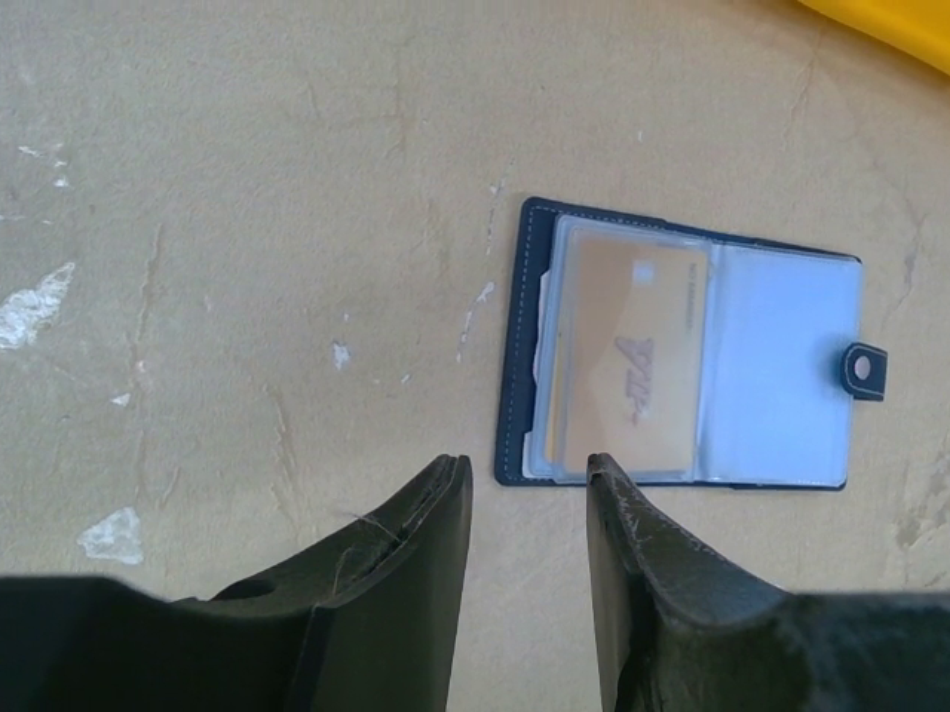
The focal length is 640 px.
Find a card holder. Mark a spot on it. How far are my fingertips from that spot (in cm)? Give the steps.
Where the fingertips would meet: pixel (526, 470), depth ≈ 14.8 cm
Card holder: pixel (683, 370), depth ≈ 24.8 cm
Forward = object depth − fingertip depth = 24.8 − 14.8 = 10.0 cm
Right of the fingertips ≈ 5.6 cm
Down from the fingertips ≈ -2.2 cm
Distance = √(forward² + right² + down²) = √(10.0² + 5.6² + (-2.2)²) = 11.7 cm
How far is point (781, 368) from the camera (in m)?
0.26
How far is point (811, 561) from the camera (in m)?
0.29
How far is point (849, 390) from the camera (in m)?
0.26
